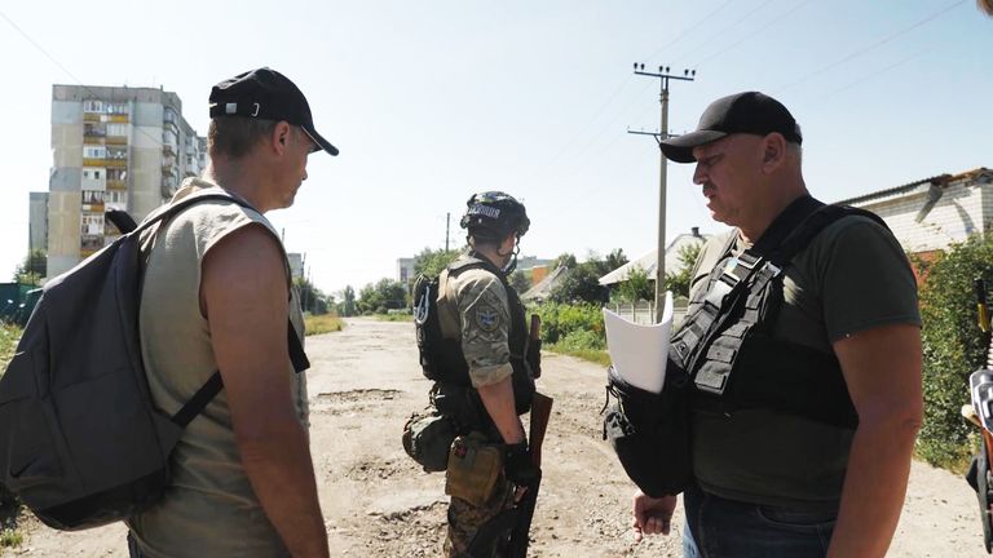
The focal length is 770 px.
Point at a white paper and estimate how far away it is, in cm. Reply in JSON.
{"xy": [640, 348], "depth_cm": 158.8}
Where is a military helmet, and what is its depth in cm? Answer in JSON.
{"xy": [494, 216], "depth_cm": 274.1}
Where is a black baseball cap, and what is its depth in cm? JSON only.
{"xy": [733, 122], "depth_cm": 162.9}
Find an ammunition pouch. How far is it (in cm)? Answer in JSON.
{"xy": [652, 432], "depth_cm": 162.0}
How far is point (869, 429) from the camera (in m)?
1.348
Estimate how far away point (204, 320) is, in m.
1.334
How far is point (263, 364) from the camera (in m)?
1.307
